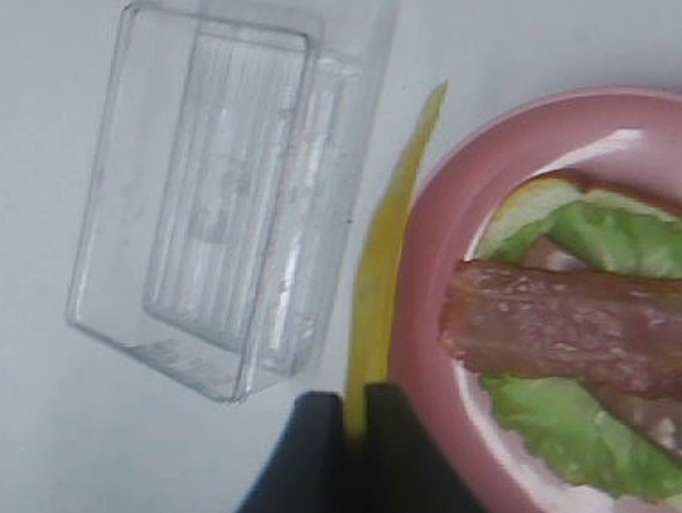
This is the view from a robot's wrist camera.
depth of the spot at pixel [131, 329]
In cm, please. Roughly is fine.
54cm.
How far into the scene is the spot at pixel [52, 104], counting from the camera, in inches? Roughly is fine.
23in.
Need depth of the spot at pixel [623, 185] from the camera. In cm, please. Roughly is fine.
37cm.
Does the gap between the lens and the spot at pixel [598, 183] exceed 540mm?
No.
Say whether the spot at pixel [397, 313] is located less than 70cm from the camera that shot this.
Yes.
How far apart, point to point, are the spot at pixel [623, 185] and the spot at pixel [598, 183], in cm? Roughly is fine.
1cm.
